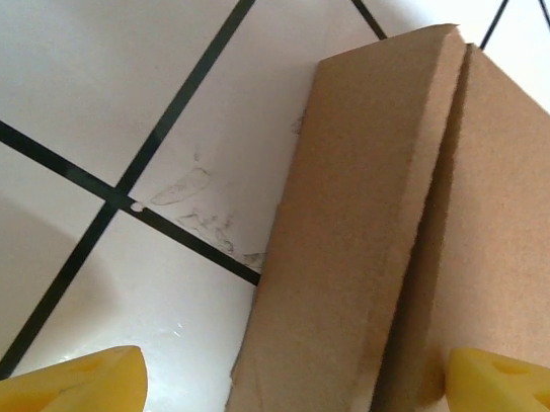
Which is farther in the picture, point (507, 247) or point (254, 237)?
point (254, 237)

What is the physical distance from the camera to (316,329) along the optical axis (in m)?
0.099

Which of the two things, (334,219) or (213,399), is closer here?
(334,219)

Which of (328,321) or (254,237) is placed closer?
(328,321)

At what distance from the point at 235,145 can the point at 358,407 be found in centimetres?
7.8

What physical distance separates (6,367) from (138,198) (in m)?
0.050

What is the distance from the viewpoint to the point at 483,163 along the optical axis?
99 mm

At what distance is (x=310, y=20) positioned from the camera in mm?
131

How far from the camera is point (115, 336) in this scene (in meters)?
0.108

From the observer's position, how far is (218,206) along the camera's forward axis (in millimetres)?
121

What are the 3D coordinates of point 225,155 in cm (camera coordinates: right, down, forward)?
(-1.5, -1.5, 12.0)

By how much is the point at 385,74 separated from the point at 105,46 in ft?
0.229

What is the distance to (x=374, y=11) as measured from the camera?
0.146 metres

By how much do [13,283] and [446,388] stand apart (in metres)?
0.105

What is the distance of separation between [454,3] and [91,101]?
0.154 m

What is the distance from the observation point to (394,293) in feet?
0.291

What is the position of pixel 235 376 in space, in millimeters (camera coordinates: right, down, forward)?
(-13, 56, 130)

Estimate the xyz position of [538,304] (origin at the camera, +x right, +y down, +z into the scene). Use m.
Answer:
(0.082, 0.031, 0.120)

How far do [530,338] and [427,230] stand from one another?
0.199 ft

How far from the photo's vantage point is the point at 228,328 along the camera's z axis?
128 millimetres

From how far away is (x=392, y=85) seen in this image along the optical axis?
10.0 cm
